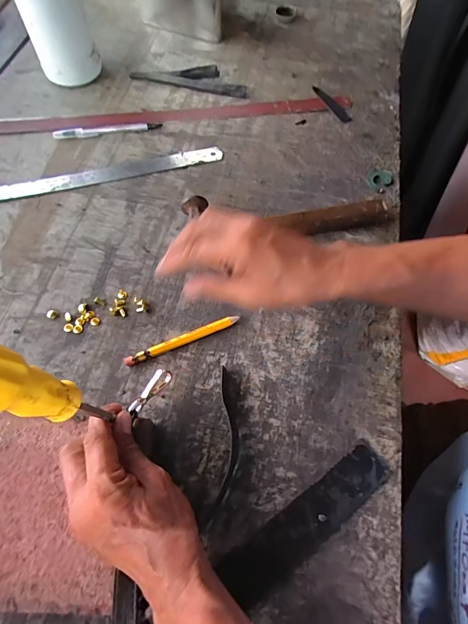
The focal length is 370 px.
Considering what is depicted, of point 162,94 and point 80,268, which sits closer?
point 80,268

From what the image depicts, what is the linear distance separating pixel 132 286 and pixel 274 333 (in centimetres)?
16.5

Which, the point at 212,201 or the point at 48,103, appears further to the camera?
the point at 48,103

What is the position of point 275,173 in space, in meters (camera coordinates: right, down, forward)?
(0.056, -0.187, 0.501)

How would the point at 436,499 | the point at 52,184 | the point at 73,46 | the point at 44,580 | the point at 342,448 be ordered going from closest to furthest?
the point at 44,580
the point at 342,448
the point at 436,499
the point at 52,184
the point at 73,46

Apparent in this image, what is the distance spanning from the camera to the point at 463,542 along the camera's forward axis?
1.117 ft

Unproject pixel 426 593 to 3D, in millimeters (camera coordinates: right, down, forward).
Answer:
(203, 296, 391)

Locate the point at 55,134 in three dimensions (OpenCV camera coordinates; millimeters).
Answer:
(-253, -251, 527)

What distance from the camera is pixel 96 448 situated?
25.2 cm

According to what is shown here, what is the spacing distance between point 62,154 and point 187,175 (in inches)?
7.03

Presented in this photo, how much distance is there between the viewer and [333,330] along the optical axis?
1.293 ft

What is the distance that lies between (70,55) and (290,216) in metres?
0.414

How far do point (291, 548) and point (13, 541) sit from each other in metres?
0.215

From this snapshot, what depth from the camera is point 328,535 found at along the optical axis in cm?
30.5

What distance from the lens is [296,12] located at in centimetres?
67.9

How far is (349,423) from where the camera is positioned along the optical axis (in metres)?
0.350

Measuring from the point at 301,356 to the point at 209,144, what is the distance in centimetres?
33.5

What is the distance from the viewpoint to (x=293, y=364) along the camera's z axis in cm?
37.5

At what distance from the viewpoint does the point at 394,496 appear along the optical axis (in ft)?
1.055

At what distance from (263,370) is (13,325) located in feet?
0.866

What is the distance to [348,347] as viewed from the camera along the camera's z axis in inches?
15.20

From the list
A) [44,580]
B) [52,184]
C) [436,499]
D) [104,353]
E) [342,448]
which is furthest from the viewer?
[52,184]

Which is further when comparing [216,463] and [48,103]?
[48,103]
